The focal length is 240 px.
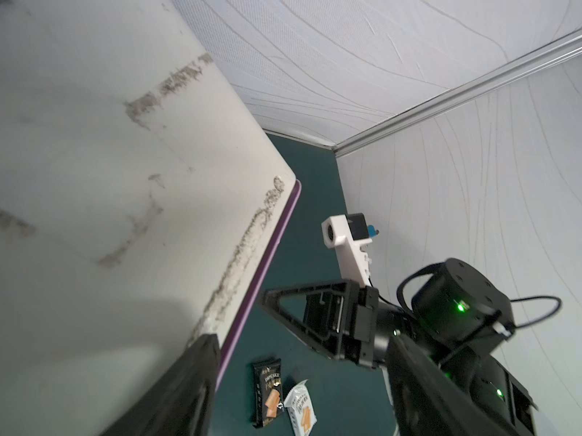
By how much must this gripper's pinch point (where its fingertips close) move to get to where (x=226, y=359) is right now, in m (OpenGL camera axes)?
(-0.034, -0.010, -0.016)

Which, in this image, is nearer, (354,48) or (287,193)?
(287,193)

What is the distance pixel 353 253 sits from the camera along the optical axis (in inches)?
9.78

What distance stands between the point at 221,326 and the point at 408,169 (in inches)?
24.06

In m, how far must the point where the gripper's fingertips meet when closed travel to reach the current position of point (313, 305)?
0.150

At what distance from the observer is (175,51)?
0.390ft

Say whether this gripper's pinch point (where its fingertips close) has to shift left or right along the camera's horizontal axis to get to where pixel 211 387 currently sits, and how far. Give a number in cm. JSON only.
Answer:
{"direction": "left", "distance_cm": 3.5}

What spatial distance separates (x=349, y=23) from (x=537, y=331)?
644mm

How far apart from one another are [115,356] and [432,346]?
0.247m

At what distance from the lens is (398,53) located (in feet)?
1.178

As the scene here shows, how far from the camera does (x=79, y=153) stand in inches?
3.39

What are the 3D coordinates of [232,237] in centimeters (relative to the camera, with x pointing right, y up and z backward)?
(-2.9, -0.9, -12.5)

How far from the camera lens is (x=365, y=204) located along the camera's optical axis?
682mm

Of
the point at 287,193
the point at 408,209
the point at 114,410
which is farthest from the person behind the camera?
the point at 408,209

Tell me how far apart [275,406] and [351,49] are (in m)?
0.492

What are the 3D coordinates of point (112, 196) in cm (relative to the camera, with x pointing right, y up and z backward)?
(-6.3, 0.7, -9.1)

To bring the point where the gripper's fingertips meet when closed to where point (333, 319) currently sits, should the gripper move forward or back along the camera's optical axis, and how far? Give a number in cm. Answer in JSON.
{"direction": "forward", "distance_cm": 12.3}

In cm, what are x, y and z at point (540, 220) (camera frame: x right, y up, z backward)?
(49.9, -0.5, -45.7)

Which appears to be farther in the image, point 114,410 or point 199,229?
point 199,229

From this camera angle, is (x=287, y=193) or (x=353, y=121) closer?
(x=287, y=193)

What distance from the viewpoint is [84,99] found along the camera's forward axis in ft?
0.294

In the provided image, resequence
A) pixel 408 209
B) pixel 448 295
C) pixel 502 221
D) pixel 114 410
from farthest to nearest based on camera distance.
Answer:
pixel 408 209, pixel 502 221, pixel 448 295, pixel 114 410

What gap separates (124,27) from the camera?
0.103 m

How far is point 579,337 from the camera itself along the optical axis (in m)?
0.436

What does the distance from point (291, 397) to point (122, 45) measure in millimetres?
449

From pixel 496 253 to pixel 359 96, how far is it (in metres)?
0.432

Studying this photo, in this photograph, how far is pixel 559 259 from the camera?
0.444 meters
